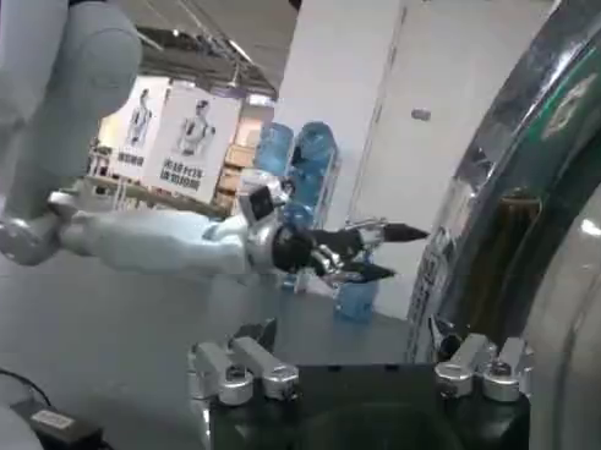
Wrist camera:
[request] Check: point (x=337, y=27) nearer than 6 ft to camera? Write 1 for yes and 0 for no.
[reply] 0
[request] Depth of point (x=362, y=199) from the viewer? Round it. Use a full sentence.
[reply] The camera is separated from point (x=362, y=199) by 10 ft.
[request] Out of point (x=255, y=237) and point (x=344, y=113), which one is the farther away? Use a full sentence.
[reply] Depth comparison of point (x=255, y=237) and point (x=344, y=113): the farther is point (x=344, y=113).
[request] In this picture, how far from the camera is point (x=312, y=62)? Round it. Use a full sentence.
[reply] From the lens, point (x=312, y=62) is about 11 ft away.
